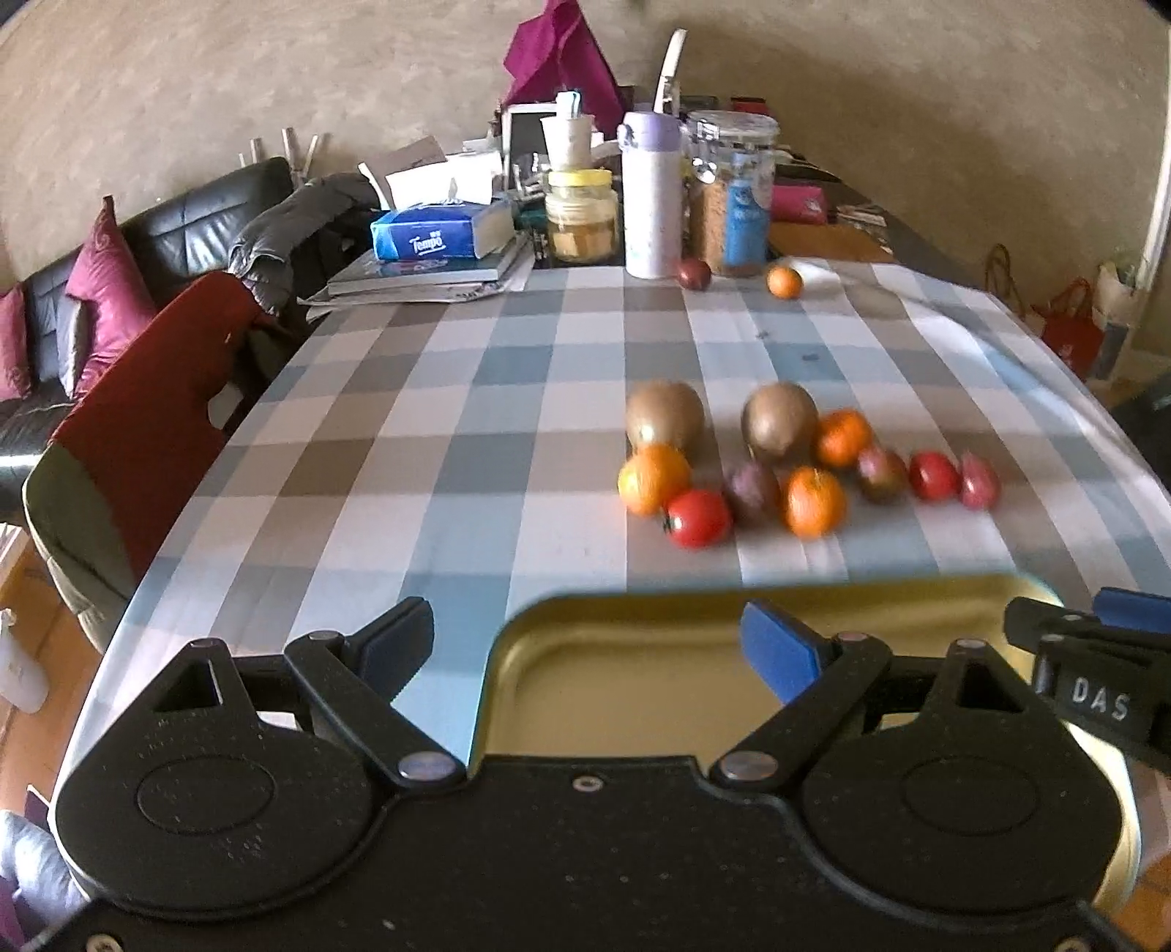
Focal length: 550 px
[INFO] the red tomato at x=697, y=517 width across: 3.6 cm.
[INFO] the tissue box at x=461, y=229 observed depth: 59.0 cm.
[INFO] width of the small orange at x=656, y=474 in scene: 4.3 cm.
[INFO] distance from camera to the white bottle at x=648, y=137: 47.9 cm.
